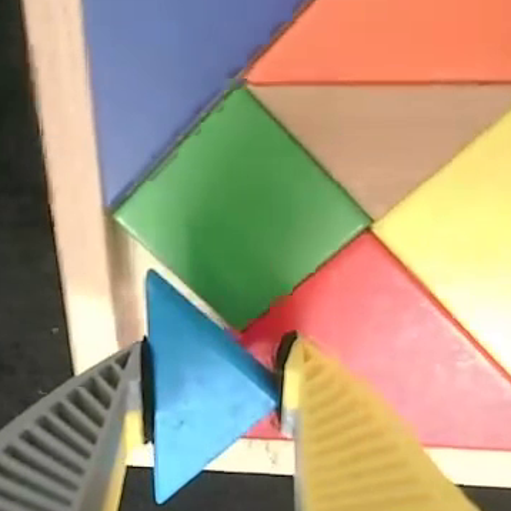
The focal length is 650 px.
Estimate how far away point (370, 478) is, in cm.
9.1
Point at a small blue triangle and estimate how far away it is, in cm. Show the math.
Location: (186, 414)
Opposite edges: (150, 388), (277, 384)
Size in the image = sqrt((277 - 150)**2 + (388 - 384)**2) = 127 px
True size ~ 2.4 cm
Depth = focal length * true size / size in the image = 650 * 2.4 / 127 = 12.3 cm
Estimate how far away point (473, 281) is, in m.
0.13
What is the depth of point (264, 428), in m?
0.14
